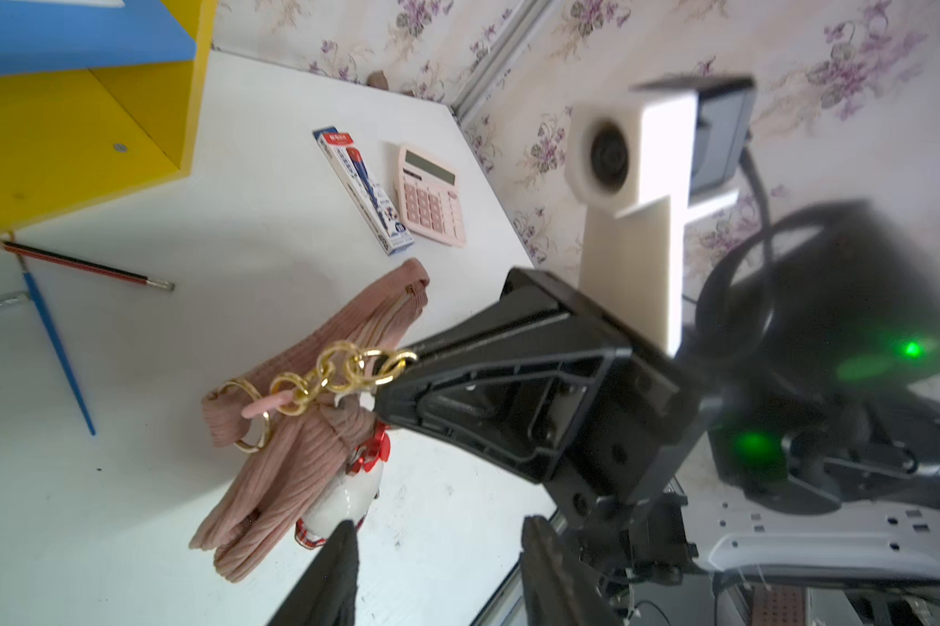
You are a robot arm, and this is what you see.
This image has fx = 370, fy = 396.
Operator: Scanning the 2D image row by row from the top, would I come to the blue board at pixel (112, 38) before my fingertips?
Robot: Yes
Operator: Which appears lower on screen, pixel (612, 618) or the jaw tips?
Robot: Pixel (612, 618)
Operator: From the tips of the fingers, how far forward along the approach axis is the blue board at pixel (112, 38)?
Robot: 23.3 cm
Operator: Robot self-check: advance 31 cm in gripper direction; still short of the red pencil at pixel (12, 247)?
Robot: No
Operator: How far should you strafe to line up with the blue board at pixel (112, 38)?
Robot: 21.8 cm to the left
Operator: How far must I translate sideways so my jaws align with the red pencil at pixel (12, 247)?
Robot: 32.1 cm to the left
